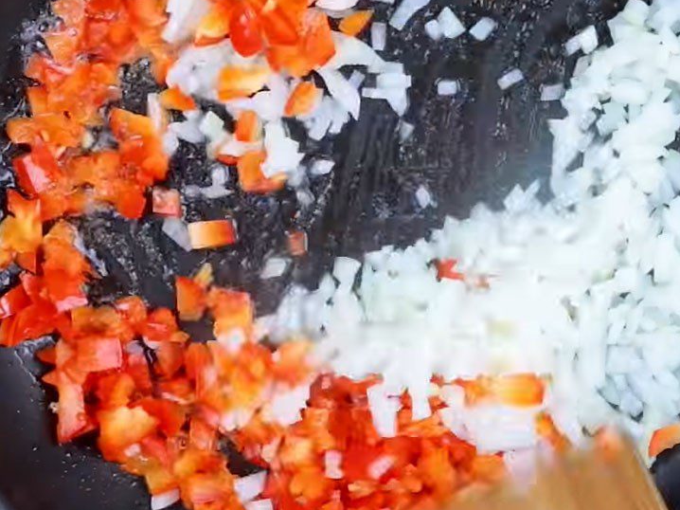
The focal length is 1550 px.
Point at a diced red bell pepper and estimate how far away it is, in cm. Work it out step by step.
Position in the image: (71, 410)
Edge pixels: (63, 373), (74, 438)
Apparent size = √((74 - 63)² + (438 - 373)²) = 66 px
True size ≈ 2.1 cm
Depth = focal length · true size / apparent size = 1550 · 2.1 / 66 = 49.3 cm
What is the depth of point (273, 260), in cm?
49.1
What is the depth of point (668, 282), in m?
0.490
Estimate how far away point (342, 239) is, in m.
0.492
